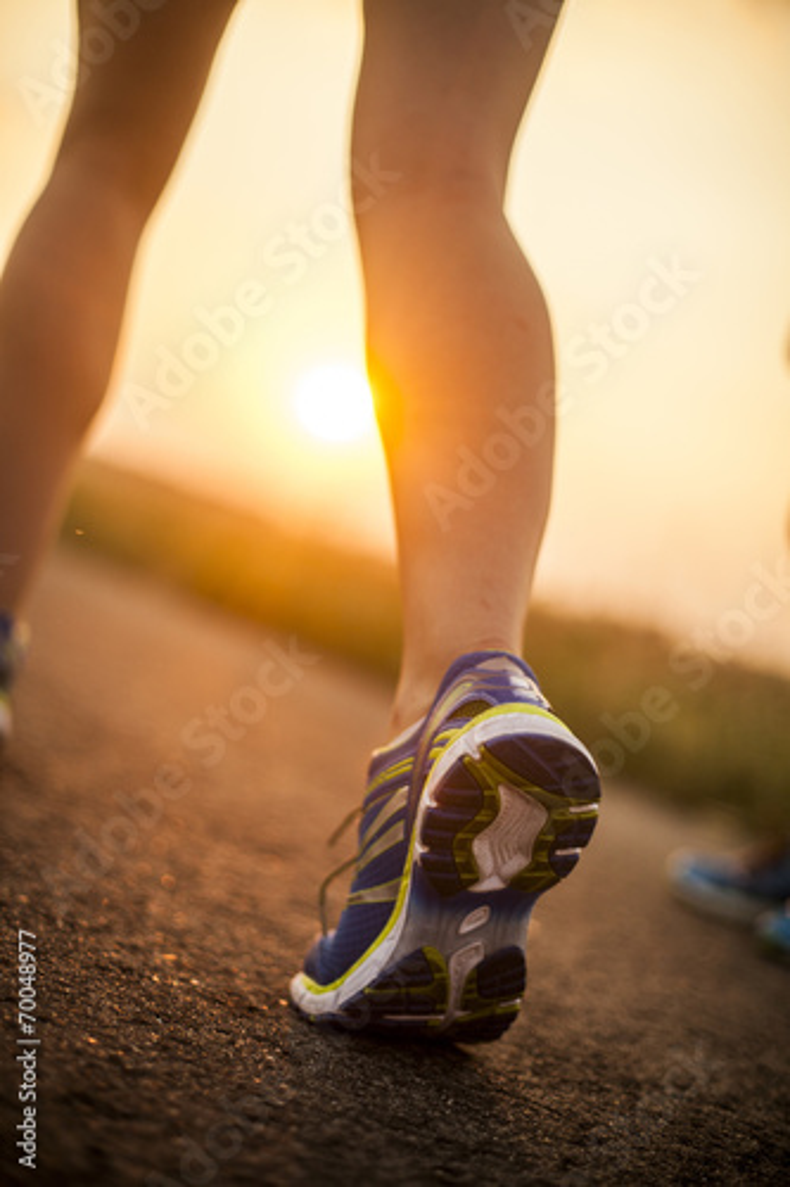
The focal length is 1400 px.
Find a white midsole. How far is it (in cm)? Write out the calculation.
Position in the image: (425, 803)
Endpoints: (319, 1014), (523, 713)
Apparent size = sqrt((523 - 319)**2 + (1014 - 713)**2) = 364 px
True size ~ 17.7 cm
Depth = focal length * true size / apparent size = 1400 * 17.7 / 364 = 68.1 cm
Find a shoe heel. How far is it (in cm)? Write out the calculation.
Position in the image: (508, 817)
Endpoints: (423, 867), (591, 767)
Apparent size = sqrt((591 - 423)**2 + (867 - 767)**2) = 196 px
True size ~ 9.1 cm
Depth = focal length * true size / apparent size = 1400 * 9.1 / 196 = 65.0 cm
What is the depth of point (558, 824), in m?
0.658
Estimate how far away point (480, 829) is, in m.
0.654
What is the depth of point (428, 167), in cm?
75.0
